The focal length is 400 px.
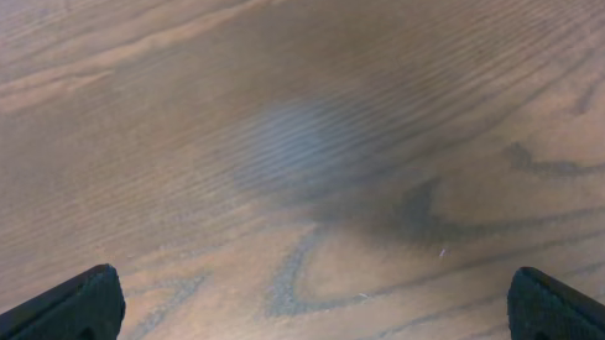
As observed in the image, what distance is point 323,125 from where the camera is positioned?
10.89 inches

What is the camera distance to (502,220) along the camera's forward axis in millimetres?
239

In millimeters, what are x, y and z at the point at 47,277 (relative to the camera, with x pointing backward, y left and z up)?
(-274, 171, -72)

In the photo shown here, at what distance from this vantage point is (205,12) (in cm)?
32.5

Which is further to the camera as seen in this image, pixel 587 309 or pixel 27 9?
pixel 27 9

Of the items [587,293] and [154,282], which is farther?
[154,282]

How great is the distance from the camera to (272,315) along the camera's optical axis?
243 mm

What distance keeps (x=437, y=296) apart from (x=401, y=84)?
0.140 m

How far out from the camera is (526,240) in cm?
23.3

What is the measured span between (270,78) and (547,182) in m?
0.196

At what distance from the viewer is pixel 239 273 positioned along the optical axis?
0.254m

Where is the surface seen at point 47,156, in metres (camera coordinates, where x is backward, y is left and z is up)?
(-0.305, 0.193, 0.011)

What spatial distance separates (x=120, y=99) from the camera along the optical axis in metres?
0.310

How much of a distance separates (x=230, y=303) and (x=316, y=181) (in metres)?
0.092

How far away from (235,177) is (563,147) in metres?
0.211

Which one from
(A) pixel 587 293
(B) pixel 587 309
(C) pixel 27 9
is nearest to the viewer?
(B) pixel 587 309

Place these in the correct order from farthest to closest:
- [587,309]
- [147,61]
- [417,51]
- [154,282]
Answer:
[147,61] → [417,51] → [154,282] → [587,309]

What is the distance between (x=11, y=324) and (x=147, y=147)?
9.35 inches

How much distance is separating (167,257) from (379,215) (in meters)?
0.139

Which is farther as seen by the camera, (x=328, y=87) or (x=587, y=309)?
(x=328, y=87)

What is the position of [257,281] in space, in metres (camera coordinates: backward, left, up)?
(-0.251, 0.027, -0.068)

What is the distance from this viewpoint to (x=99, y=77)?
1.053 ft

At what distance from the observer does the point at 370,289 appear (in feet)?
0.784
